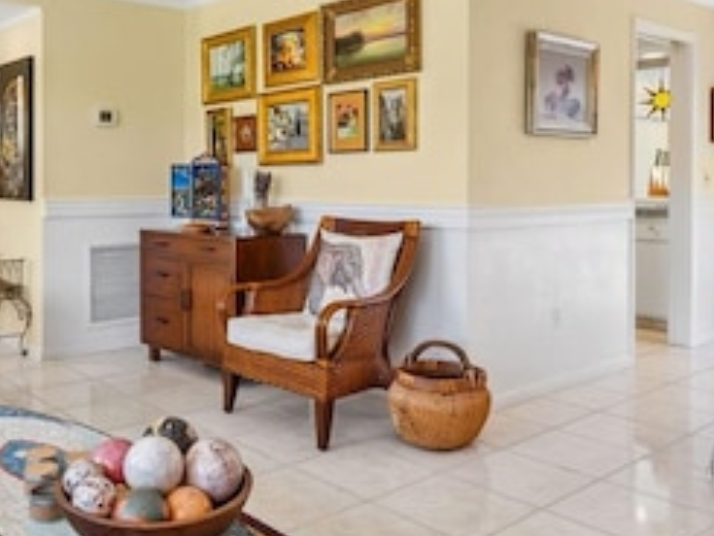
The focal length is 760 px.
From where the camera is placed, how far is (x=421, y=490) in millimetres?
2954

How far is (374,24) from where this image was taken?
400cm

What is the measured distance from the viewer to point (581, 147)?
14.5 feet

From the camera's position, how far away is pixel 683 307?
18.6ft

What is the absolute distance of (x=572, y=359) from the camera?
4.52 m

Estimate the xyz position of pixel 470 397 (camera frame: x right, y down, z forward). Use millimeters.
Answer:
(425, 509, 3306)

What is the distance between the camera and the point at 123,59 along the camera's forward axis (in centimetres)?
479

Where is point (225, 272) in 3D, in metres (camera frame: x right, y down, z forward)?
(-0.74, 0.01, 4.10)

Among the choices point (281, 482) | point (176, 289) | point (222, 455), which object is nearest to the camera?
point (222, 455)

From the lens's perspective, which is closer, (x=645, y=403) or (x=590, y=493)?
(x=590, y=493)

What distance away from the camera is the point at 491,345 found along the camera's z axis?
13.1ft

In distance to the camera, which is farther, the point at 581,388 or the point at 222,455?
the point at 581,388

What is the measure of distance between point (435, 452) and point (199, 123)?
2826mm

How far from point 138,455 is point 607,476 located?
7.13 ft

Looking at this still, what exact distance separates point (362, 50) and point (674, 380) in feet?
8.39

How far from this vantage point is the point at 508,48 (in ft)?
12.8

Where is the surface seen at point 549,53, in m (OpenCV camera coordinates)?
(0.96, -1.13, 4.11)

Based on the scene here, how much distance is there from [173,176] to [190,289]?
93cm

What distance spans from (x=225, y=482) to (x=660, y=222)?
5386 mm

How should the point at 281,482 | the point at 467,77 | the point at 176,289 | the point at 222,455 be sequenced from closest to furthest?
1. the point at 222,455
2. the point at 281,482
3. the point at 467,77
4. the point at 176,289

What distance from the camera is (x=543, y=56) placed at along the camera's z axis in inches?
160

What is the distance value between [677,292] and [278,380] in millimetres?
3337

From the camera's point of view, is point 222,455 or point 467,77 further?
point 467,77
